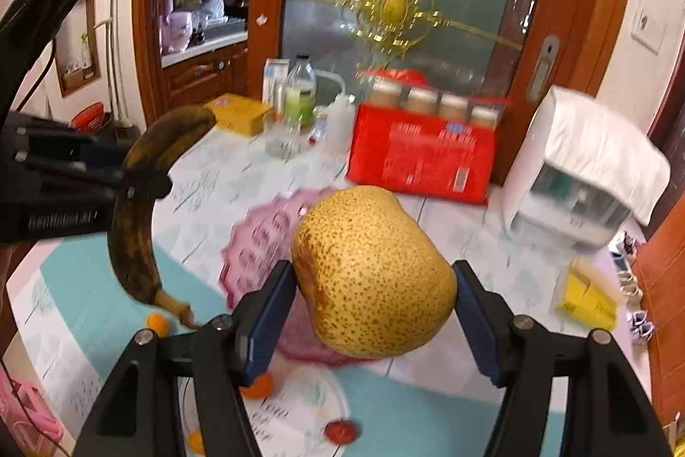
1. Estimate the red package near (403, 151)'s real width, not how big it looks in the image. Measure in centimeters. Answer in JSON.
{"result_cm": 15.0}
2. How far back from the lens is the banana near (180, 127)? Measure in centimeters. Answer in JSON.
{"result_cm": 14.7}
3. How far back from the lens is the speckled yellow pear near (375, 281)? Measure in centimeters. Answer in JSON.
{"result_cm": 8.4}
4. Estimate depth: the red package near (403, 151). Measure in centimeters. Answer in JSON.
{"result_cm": 52.5}
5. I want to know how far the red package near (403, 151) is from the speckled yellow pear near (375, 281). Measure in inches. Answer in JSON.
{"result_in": 17.9}
